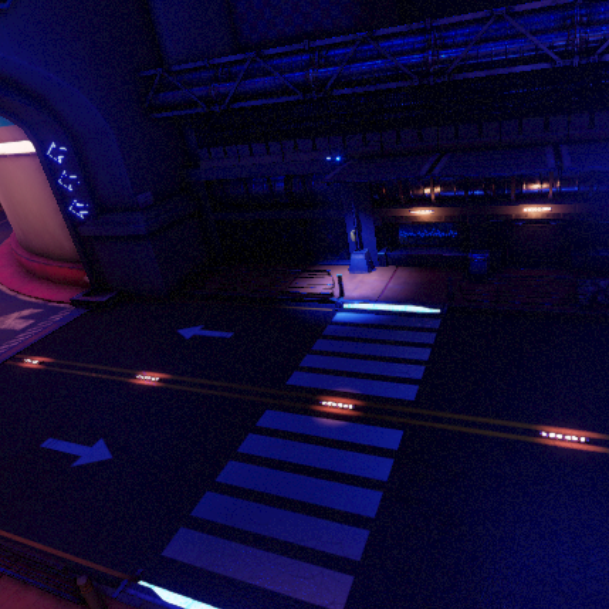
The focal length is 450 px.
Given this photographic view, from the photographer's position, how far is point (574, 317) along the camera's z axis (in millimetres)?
16244

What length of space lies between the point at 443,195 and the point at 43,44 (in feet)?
57.5

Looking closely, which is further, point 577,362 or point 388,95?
point 388,95

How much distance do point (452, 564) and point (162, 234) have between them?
780 inches

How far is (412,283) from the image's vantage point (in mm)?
20738

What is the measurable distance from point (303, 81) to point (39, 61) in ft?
33.5

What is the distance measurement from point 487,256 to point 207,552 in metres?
15.4

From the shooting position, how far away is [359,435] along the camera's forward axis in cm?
1333

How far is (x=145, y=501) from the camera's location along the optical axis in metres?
12.9

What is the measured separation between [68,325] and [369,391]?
1648 centimetres

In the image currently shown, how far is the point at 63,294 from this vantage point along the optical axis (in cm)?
2765

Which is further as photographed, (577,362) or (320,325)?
(320,325)

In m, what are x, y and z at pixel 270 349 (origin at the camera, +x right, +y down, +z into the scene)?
(-1.23, 1.73, 18.34)

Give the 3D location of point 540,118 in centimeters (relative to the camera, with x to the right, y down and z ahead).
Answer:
(941, -742, 1673)

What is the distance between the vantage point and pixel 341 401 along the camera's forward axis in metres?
14.8

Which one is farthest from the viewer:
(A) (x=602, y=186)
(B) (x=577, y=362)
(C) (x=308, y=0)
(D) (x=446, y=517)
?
(C) (x=308, y=0)

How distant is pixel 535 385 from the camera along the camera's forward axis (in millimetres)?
13562

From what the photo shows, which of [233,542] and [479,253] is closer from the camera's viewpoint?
[233,542]

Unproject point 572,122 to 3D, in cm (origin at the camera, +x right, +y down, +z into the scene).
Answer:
(1052, -712, 1632)

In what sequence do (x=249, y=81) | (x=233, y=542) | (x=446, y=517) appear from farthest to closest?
(x=249, y=81) > (x=233, y=542) > (x=446, y=517)

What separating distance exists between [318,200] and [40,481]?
16125mm

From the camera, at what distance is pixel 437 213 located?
2032cm

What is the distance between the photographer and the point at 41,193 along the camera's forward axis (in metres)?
26.8
